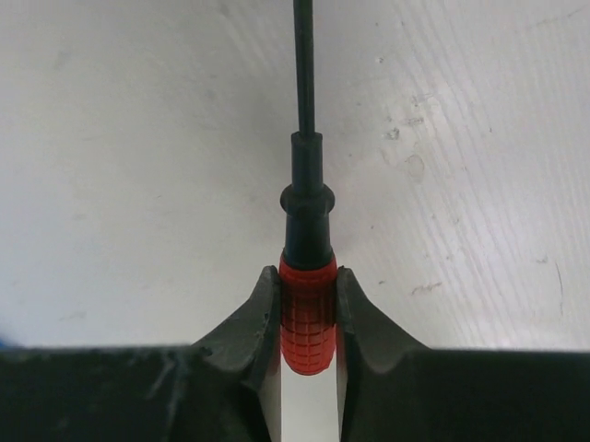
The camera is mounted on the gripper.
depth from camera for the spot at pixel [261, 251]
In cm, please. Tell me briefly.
The spot at pixel [261, 251] sits about 20.7 centimeters away.
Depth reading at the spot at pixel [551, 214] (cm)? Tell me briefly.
It's 18.1 centimeters away.
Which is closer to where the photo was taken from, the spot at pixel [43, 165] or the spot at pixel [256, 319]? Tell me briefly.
The spot at pixel [256, 319].
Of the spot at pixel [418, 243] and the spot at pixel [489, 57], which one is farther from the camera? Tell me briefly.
the spot at pixel [418, 243]
